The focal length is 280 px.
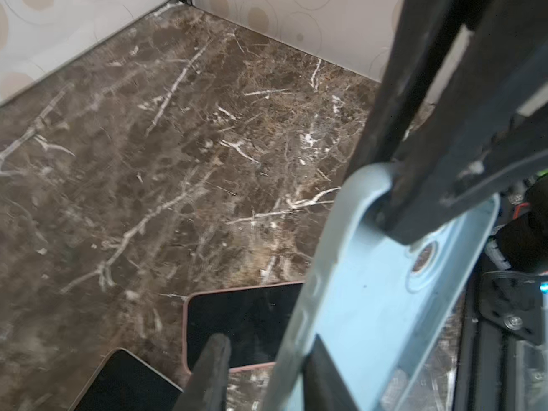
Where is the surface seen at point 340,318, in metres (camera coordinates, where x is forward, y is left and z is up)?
(0.098, -0.022, -0.035)

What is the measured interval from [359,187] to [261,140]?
1.266 ft

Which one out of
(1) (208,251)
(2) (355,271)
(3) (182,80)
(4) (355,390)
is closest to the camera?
(2) (355,271)

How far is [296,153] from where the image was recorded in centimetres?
43.8

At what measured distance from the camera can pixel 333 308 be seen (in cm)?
9.2

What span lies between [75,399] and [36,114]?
1.277 ft

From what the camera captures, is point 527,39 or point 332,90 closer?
point 527,39

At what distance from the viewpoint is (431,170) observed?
0.06m

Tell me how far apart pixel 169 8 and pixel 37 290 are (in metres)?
0.59

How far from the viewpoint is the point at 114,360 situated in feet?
0.91

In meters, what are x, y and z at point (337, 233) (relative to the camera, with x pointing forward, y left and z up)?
(0.074, -0.016, -0.007)

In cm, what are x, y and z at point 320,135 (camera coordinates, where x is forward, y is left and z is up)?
(46.2, -7.6, 10.9)

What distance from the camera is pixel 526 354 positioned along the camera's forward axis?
1.084 feet

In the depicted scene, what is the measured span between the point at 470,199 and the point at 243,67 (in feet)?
1.73

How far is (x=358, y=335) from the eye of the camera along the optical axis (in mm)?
112

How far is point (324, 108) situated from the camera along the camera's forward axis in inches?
19.50

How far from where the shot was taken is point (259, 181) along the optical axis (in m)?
0.41

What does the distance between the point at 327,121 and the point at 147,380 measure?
1.372 feet

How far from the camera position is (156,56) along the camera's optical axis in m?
0.52

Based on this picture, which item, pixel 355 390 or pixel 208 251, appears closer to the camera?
pixel 355 390

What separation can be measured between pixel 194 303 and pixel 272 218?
137 millimetres

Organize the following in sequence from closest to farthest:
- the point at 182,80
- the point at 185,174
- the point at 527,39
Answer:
the point at 527,39, the point at 185,174, the point at 182,80

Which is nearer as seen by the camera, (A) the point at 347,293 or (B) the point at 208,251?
(A) the point at 347,293
